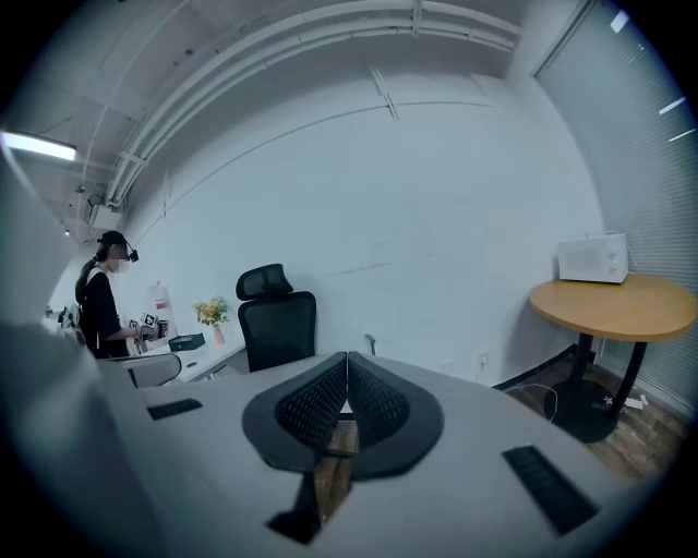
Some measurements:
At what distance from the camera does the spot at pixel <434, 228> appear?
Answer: 31.0 in
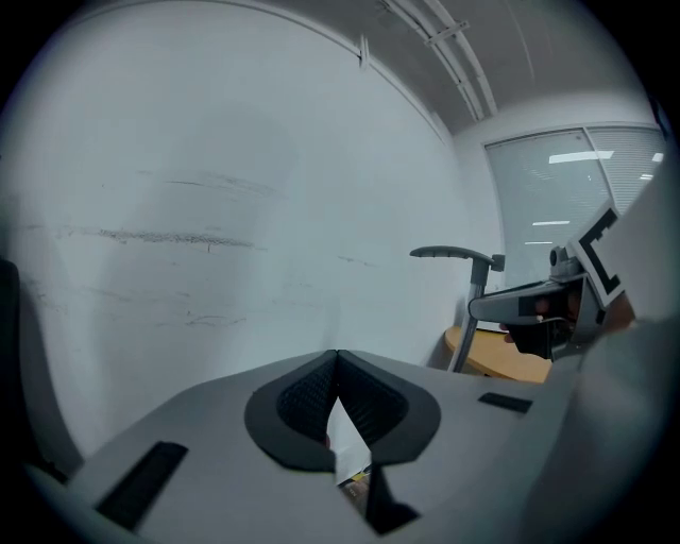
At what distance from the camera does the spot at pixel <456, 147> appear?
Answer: 46.0 in
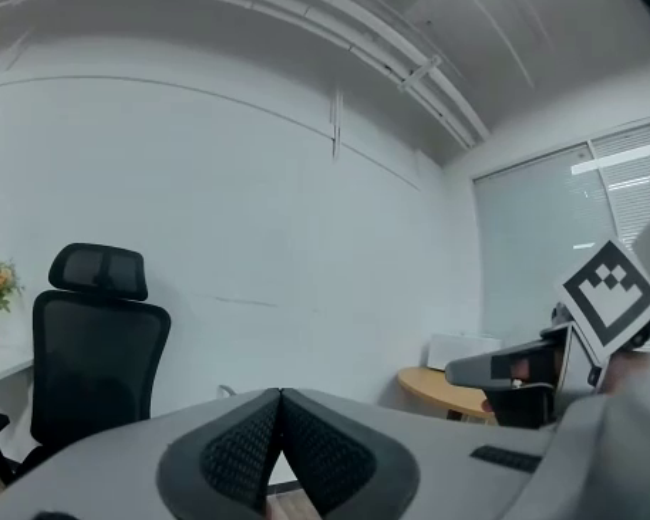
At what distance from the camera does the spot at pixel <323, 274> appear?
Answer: 41.1 in
